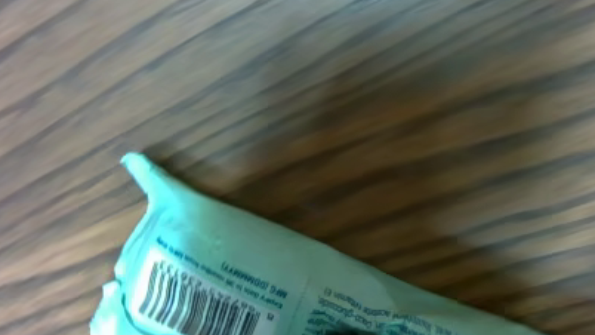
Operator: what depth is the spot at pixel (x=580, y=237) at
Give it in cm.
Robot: 9.7 cm
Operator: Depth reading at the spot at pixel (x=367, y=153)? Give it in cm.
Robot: 10.1 cm
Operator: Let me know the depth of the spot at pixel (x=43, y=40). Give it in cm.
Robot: 10.8 cm
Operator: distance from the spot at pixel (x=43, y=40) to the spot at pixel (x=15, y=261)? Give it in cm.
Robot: 5.2 cm
